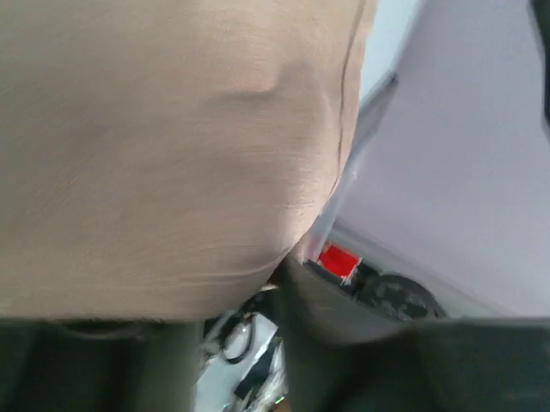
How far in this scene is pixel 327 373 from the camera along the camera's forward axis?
0.06m

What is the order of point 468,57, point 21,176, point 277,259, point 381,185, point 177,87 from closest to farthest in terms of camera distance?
point 21,176, point 177,87, point 277,259, point 468,57, point 381,185

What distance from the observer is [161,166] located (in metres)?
0.10

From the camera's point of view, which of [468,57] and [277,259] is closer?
[277,259]

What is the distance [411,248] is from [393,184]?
0.419 ft

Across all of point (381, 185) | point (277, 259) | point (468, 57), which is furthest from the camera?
point (381, 185)

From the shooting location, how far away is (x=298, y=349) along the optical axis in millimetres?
88

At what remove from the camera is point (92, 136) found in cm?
8.2

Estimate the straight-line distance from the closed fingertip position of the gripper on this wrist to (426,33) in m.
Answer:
0.41

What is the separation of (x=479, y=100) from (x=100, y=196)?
0.48m

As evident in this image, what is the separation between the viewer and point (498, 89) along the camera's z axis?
0.44 m

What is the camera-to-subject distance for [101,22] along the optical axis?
0.07m

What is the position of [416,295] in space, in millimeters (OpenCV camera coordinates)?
(110, 71, 301)

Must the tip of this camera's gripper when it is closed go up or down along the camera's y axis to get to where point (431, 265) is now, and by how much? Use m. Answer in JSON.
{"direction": "down", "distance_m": 0.082}

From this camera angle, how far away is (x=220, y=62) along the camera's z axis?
105 mm

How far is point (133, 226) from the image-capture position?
9.3 centimetres

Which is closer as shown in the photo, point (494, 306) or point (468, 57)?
point (468, 57)

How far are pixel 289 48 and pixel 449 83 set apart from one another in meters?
0.41

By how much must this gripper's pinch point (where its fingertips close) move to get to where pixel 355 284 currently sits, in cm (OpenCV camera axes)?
(8.4, 5.0, 18.0)

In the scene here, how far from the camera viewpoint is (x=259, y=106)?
11.4 centimetres

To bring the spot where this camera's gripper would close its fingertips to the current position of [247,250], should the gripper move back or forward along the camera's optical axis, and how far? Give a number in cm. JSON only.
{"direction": "back", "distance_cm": 4.0}

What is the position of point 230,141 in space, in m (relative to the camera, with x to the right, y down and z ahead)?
(-0.013, -0.019, 0.108)

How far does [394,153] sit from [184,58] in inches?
19.87

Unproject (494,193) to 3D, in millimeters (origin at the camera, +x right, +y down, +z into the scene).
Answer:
(290, -16, 517)

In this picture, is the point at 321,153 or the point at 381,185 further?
the point at 381,185

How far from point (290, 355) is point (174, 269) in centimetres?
3.9
